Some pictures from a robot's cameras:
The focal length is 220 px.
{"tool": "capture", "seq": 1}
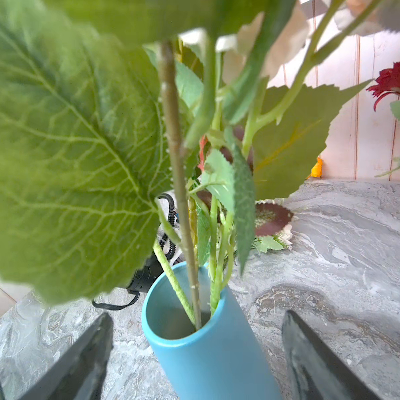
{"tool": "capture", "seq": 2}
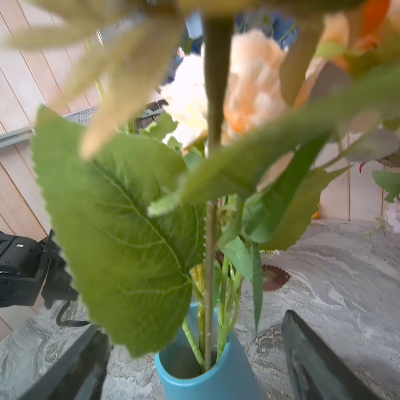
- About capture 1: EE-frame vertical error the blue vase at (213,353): 6.8 cm down
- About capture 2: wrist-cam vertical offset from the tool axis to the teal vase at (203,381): 9.8 cm down
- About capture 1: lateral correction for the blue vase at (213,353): right
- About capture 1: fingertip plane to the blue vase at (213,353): 2.7 cm
